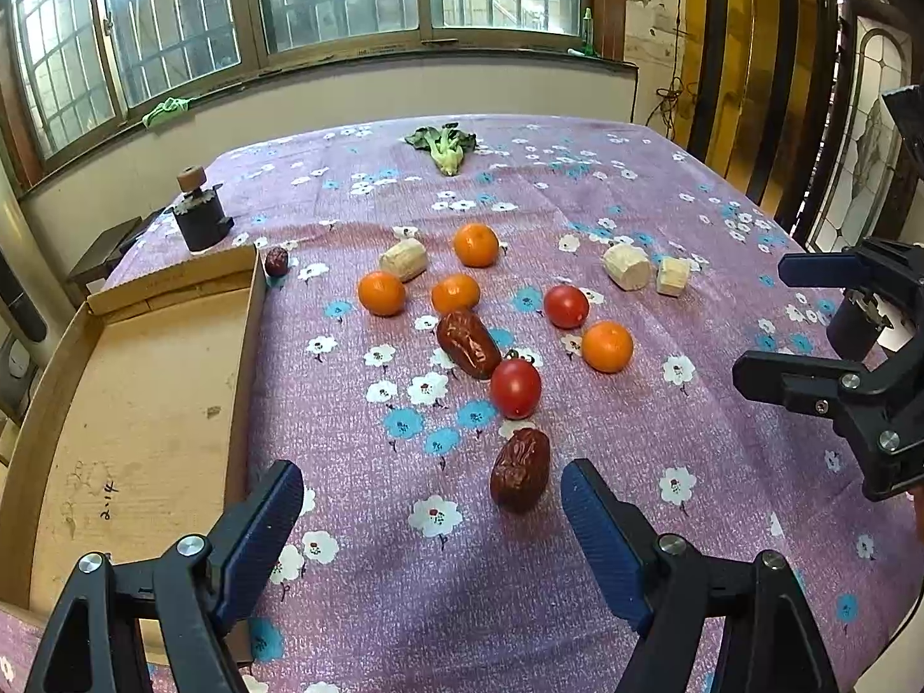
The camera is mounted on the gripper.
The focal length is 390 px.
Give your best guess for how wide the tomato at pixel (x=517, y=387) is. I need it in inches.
around 1.1 in

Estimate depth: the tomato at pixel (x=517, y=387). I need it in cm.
around 20.4 cm

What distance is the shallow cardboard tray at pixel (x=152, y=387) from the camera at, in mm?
around 241 mm

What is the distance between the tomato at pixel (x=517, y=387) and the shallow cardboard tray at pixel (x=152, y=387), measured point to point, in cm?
around 25.9 cm

